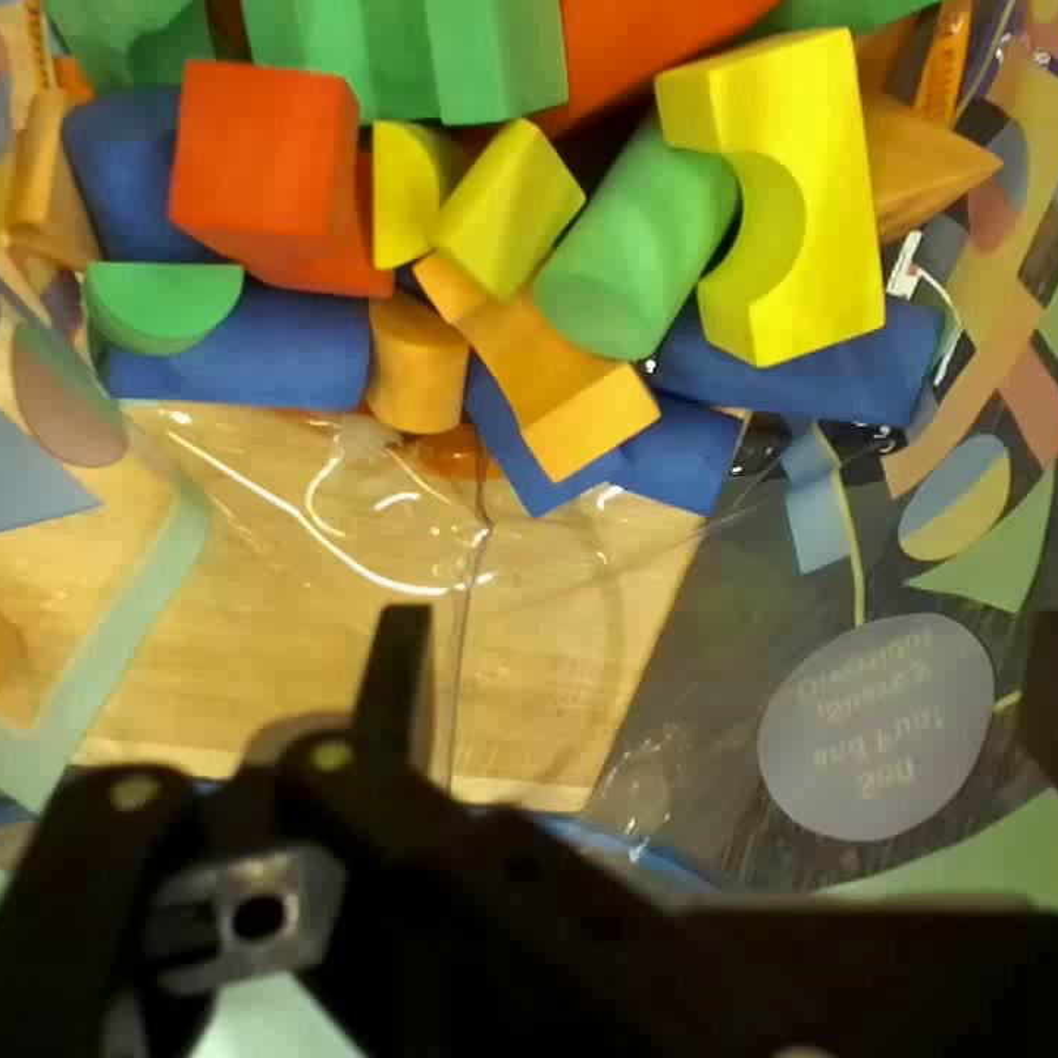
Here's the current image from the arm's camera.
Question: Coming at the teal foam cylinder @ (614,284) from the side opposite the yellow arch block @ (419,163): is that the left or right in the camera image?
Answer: right

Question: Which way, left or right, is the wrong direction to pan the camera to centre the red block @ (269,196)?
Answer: right

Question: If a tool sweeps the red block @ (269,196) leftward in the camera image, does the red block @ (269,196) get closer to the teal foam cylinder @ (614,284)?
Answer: no

